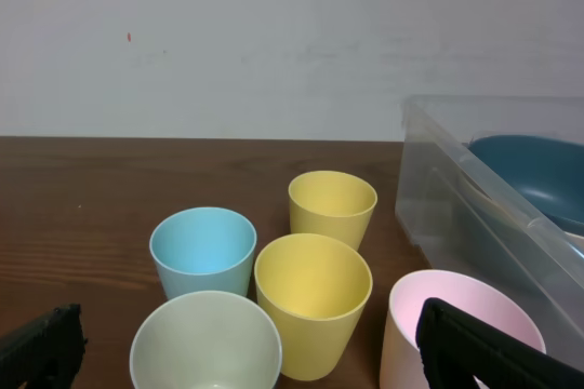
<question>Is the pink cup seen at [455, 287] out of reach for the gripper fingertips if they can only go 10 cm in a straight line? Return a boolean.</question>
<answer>True</answer>
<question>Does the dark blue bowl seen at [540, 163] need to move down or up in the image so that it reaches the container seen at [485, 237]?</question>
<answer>Down</answer>
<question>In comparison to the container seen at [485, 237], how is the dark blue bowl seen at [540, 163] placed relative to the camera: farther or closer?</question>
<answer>Farther</answer>
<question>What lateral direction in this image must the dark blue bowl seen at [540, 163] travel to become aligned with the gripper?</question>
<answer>Left</answer>
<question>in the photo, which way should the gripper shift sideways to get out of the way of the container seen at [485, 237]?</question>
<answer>Left</answer>
